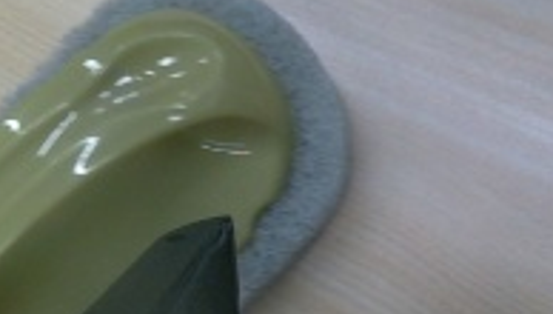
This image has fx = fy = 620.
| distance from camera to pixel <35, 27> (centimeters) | 20 |
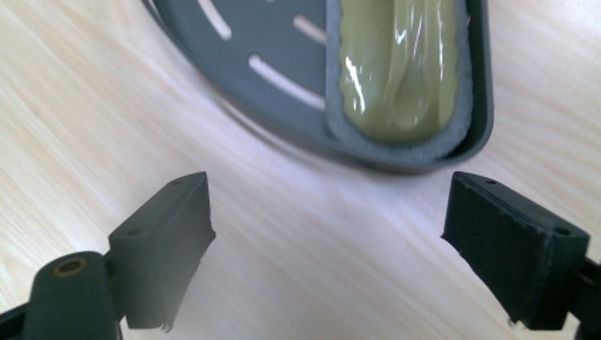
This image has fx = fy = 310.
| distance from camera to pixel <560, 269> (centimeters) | 6 |
